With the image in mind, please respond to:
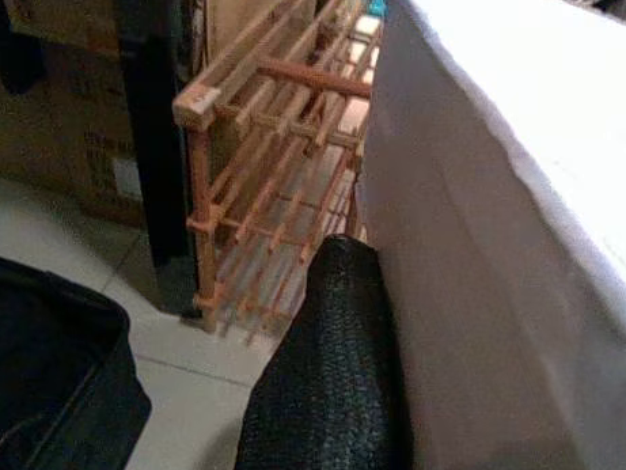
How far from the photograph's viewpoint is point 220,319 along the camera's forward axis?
90.3 cm

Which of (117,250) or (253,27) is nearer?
(253,27)

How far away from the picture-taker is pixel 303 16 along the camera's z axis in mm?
789

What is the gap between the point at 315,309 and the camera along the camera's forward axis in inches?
2.71

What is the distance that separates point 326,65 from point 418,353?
2.127 feet

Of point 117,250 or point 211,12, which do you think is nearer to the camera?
point 211,12

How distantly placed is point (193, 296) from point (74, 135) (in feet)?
1.046

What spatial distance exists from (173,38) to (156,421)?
20.59 inches

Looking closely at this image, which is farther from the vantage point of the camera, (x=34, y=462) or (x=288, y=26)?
(x=288, y=26)

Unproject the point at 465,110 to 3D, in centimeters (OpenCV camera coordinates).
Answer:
(1.9, -1.5, 6.6)

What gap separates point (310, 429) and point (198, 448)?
78.5 cm

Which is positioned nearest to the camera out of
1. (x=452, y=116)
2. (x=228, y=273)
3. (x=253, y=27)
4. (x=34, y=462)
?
(x=452, y=116)

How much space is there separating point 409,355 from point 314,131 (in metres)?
0.514

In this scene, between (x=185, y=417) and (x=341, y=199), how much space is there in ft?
1.317

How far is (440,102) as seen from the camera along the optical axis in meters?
0.071

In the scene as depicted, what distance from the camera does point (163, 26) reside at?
55.8 cm

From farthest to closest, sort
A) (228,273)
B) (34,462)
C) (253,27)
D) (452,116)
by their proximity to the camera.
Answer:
(228,273) → (253,27) → (34,462) → (452,116)

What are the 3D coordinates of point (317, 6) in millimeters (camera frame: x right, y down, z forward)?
(6, -379, 895)

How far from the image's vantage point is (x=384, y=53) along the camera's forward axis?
0.089 metres

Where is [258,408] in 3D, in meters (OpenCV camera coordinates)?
(-0.006, 0.019, 0.061)

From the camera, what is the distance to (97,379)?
0.598 m

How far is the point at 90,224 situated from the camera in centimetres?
99.6

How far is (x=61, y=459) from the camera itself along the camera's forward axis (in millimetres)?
567
